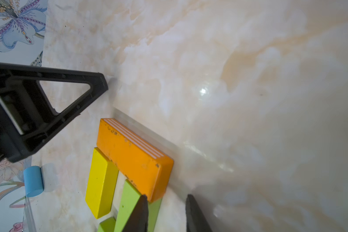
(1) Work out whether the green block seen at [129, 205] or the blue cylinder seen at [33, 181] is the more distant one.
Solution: The blue cylinder
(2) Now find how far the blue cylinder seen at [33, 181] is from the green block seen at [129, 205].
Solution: 35.1 cm
